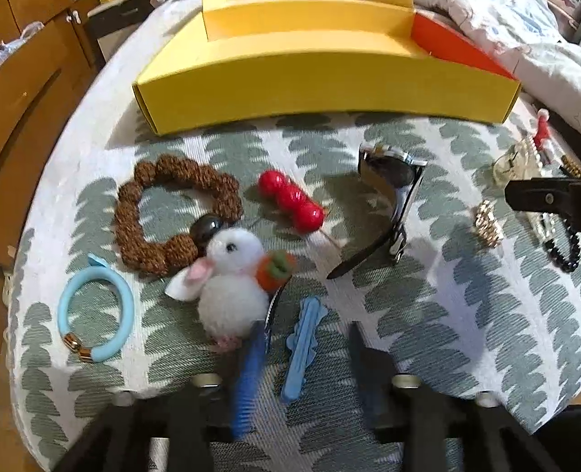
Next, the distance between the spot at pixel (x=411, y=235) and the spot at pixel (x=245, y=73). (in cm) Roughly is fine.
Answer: 16
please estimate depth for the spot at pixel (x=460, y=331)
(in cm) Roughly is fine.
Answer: 14
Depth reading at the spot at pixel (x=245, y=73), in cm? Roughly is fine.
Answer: 18
